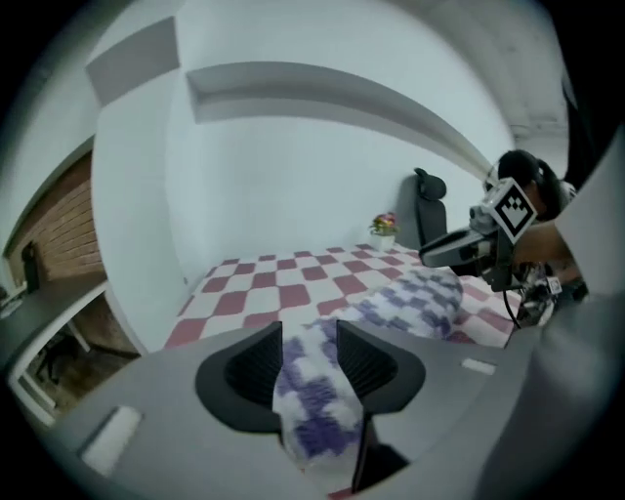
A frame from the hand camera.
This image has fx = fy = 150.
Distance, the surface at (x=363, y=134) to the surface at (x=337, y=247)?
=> around 55.6 cm
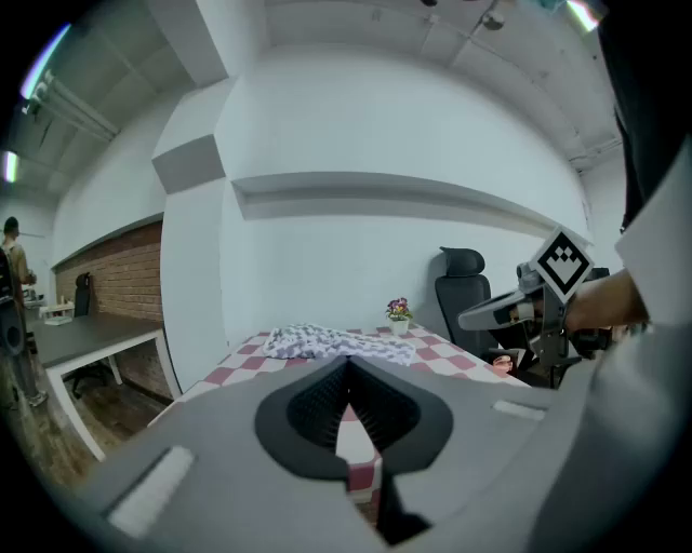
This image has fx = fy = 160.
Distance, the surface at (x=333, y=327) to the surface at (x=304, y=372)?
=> around 80.8 cm
